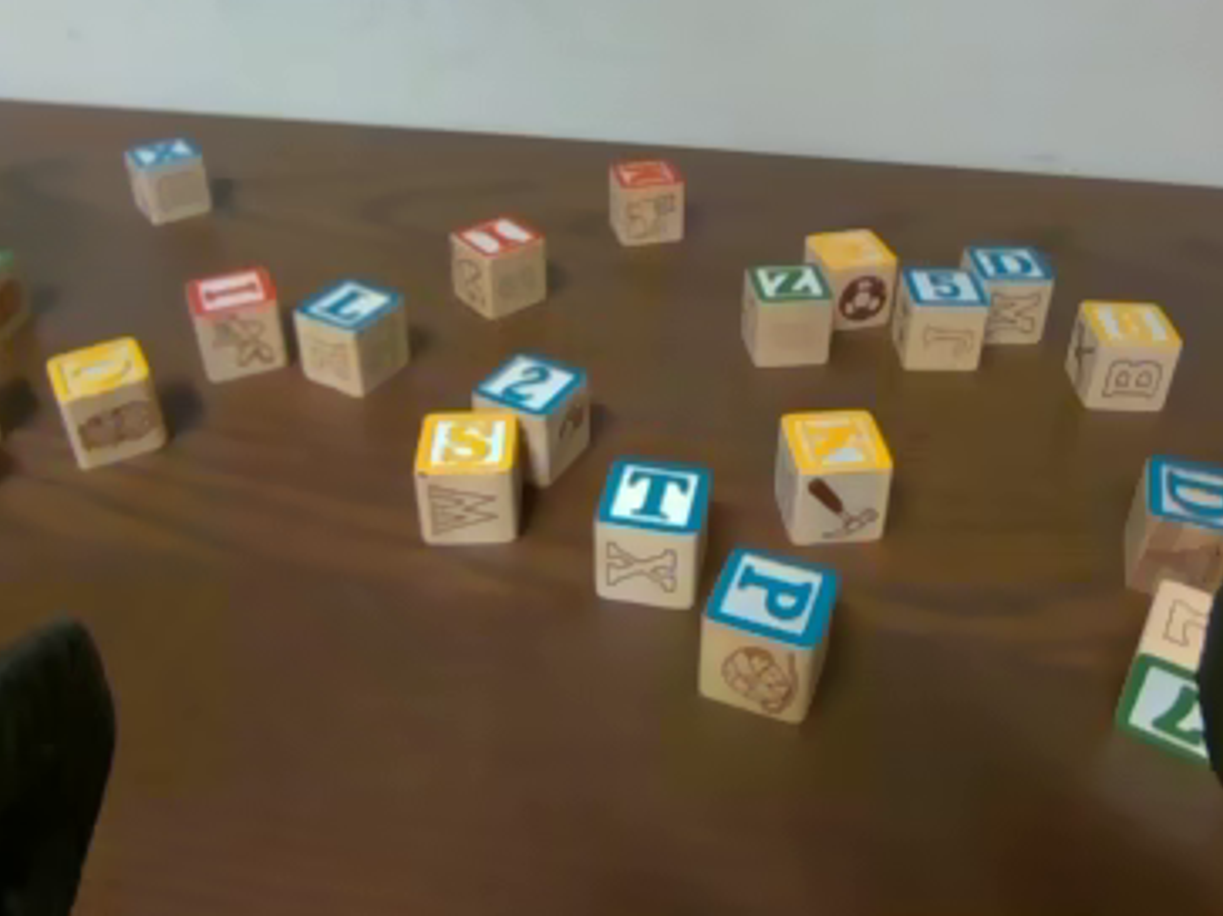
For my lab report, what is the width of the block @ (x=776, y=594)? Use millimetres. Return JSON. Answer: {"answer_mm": 31}
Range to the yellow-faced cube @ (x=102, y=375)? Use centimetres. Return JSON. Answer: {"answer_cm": 36.7}
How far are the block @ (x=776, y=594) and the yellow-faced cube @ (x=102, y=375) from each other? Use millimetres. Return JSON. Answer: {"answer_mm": 239}
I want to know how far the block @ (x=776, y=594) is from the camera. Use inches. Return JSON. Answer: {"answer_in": 11.2}
